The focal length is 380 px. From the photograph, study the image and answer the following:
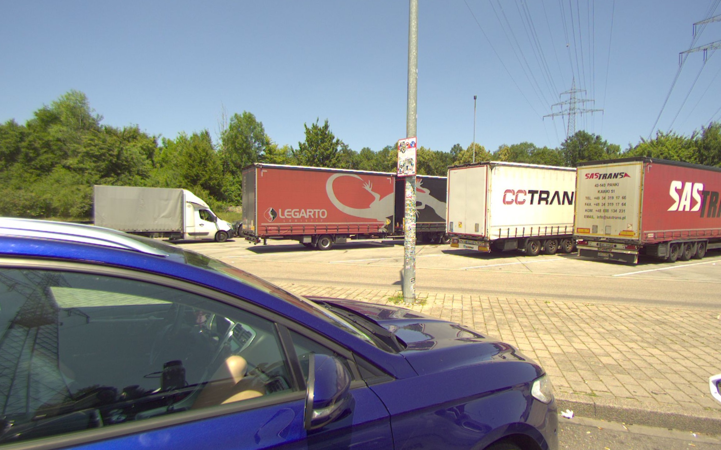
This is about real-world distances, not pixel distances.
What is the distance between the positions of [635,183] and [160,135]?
4595 centimetres

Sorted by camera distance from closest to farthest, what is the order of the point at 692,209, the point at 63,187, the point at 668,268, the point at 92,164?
the point at 668,268 → the point at 692,209 → the point at 63,187 → the point at 92,164

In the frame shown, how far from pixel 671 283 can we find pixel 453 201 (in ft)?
28.7

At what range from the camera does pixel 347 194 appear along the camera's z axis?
19707mm

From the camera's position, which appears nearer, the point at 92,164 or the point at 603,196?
the point at 603,196

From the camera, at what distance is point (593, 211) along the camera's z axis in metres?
15.6

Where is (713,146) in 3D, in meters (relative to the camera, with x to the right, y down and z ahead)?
(33.38, -7.12, 35.84)

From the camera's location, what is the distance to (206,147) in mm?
43044

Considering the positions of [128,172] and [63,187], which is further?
[128,172]

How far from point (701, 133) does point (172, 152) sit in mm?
53218

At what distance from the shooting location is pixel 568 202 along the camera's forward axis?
18.7 metres

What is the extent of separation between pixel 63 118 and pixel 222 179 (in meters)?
18.0

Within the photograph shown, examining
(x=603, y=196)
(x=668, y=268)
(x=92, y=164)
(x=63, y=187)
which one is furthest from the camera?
(x=92, y=164)

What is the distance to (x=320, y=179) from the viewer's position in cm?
1888

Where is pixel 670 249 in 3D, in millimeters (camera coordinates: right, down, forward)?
(13106, 1008, 16009)

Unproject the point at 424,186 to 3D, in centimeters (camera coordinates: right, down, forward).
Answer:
(374, -217, 2225)

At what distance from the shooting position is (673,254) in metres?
16.6

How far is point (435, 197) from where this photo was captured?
74.8 feet

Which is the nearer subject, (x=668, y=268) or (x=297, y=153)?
(x=668, y=268)

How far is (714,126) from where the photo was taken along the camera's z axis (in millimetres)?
36126

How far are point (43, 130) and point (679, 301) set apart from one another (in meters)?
56.1

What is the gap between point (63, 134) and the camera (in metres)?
41.1

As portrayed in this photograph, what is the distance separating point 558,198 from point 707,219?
6538mm
